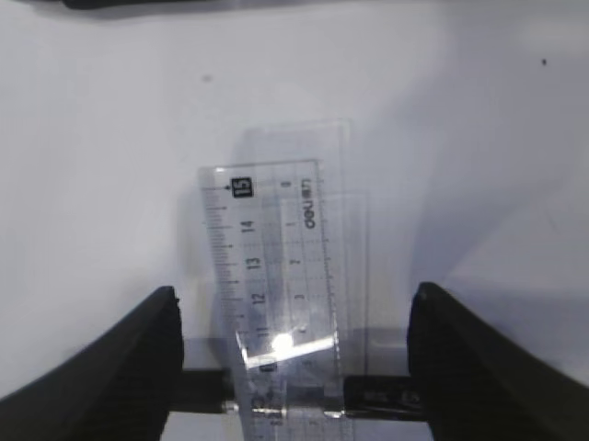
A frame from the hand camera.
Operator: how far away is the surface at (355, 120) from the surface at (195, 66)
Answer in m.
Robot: Approximately 0.05 m.
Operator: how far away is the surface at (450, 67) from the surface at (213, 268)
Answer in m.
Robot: Approximately 0.09 m.
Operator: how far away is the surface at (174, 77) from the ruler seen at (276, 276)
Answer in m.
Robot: Approximately 0.06 m.
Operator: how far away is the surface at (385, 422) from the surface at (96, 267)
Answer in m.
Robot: Approximately 0.10 m.
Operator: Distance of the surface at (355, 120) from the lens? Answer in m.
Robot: Approximately 0.12 m.
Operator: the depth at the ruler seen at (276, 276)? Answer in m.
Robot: Approximately 0.11 m.
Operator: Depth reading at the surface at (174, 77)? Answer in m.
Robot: Approximately 0.12 m.
